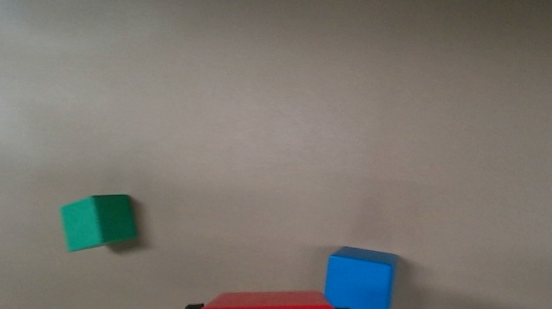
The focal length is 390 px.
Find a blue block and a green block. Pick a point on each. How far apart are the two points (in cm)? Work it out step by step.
Blue block: pixel (359, 273), depth ≈ 29.2 cm
Green block: pixel (98, 220), depth ≈ 39.0 cm
Difference in the image plane ≈ 24.9 cm
Depth difference = 39.0 - 29.2 = 9.8 cm
Straight-line distance = sqrt(difference in the image plane^2 + depth difference^2) = sqrt(24.9^2 + 9.8^2) = 26.8 cm
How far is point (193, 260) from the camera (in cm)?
40.5
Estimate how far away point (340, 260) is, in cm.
29.8
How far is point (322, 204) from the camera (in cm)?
35.8
